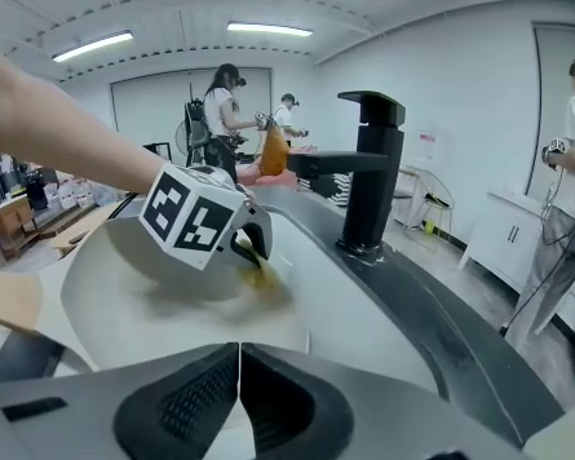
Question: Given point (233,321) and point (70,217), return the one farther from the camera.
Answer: point (70,217)

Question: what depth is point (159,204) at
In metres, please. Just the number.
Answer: 0.15

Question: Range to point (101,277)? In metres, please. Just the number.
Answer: 0.14

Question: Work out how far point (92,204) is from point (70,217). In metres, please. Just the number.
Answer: 0.65

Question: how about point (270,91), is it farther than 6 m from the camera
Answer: nope

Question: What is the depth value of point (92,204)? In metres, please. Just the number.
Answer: 2.66

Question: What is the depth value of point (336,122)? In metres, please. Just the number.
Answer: 3.78

